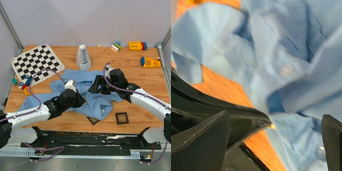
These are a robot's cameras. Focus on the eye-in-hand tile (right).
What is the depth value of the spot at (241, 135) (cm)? Looks like 22.1 cm.
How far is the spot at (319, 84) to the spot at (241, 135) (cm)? About 10.5 cm.
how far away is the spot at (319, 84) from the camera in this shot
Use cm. 20.2 cm from the camera.
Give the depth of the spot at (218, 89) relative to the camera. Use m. Approximately 0.480 m.
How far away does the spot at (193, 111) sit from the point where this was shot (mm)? Looks like 191 mm.
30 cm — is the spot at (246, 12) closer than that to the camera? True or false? False.
